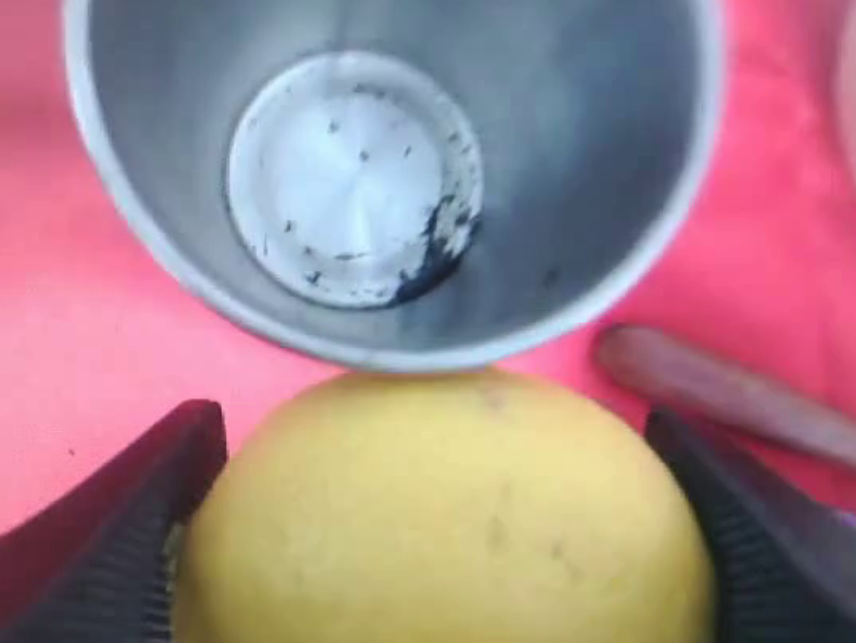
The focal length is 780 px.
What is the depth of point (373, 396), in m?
0.093
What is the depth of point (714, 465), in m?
0.095
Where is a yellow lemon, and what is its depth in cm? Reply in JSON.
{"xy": [442, 528], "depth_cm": 7.9}
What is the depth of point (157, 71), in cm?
11.1
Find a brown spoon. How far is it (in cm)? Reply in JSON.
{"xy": [753, 399], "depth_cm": 17.2}
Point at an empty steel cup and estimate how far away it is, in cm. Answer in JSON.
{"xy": [388, 128], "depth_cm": 16.9}
